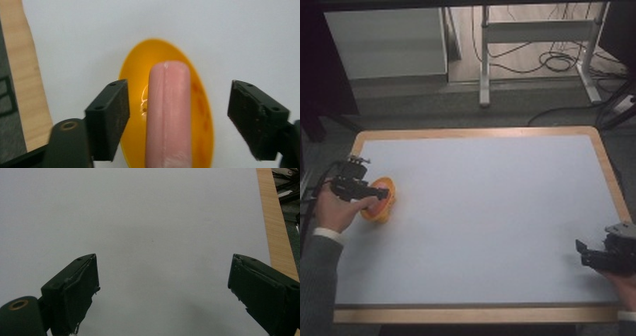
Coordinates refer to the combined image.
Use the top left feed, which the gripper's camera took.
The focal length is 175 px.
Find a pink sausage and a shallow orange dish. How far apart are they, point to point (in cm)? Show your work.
Pink sausage: pixel (168, 121), depth ≈ 10.6 cm
Shallow orange dish: pixel (202, 108), depth ≈ 14.2 cm
Gap in the image plane ≈ 2.8 cm
Depth gap = 14.2 − 10.6 = 3.6 cm
Straight-line distance = √(gap in the image plane² + depth gap²) = √(2.8² + 3.6²) = 4.6 cm
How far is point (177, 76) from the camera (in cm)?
11.4
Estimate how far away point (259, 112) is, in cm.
7.8
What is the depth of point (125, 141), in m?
0.133
